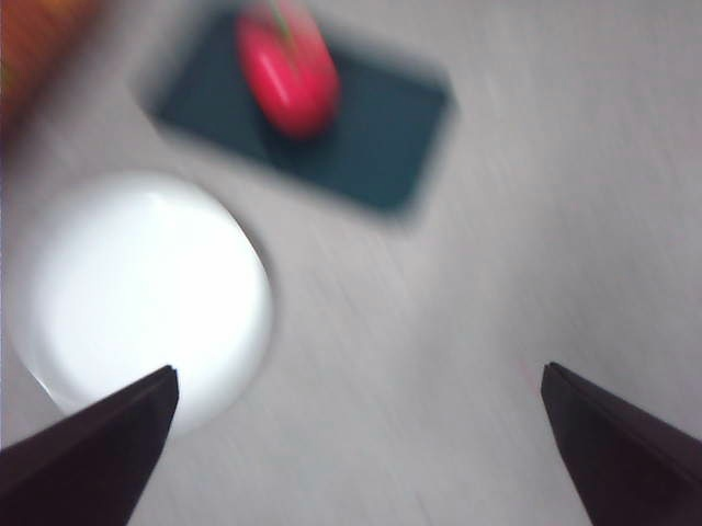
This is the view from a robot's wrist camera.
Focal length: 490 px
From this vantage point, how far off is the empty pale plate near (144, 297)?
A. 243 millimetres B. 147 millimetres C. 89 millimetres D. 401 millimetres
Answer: D.
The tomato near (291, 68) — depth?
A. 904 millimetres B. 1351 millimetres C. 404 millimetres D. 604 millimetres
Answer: C.
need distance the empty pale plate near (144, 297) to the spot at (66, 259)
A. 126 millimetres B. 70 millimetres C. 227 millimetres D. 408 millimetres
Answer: B.
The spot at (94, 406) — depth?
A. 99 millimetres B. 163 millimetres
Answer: A.
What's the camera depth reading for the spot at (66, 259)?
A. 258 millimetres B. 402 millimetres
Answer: B.
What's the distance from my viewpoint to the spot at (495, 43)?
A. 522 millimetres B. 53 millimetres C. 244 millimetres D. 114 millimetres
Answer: A.
